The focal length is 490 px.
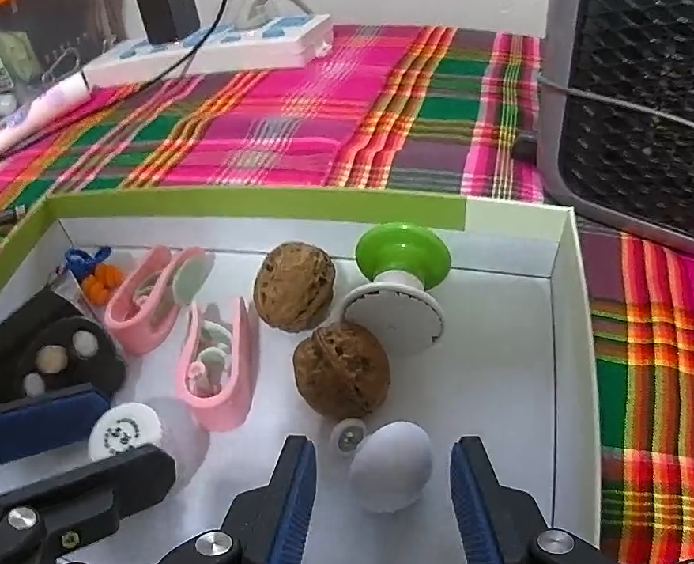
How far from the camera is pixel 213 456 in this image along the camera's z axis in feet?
0.475

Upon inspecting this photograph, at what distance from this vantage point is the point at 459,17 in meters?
0.451

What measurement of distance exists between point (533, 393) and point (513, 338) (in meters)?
0.022

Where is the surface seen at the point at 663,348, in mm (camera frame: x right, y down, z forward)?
(115, 22, 149)

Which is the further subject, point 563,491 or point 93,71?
point 93,71

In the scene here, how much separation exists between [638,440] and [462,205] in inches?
3.89

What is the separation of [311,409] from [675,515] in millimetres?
121

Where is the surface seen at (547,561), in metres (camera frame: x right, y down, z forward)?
(0.033, 0.046, 0.067)

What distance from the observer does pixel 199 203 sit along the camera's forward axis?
0.632ft

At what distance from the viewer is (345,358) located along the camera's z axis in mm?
137

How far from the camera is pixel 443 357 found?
0.523 feet

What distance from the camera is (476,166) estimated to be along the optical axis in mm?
235

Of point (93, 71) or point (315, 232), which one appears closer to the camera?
point (315, 232)

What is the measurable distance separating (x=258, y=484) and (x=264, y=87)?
0.951 feet

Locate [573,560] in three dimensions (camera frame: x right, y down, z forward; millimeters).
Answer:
(38, 46, 66)

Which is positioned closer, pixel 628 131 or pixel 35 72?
pixel 628 131

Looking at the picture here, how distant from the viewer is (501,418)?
141mm

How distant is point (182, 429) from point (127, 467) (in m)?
0.035

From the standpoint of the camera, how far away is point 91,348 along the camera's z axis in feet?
0.513

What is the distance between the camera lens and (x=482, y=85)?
12.19 inches

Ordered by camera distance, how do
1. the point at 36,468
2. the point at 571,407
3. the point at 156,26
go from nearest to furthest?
the point at 571,407
the point at 36,468
the point at 156,26

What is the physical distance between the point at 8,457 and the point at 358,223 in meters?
0.147

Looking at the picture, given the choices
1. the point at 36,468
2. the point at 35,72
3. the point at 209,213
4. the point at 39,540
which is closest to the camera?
the point at 39,540
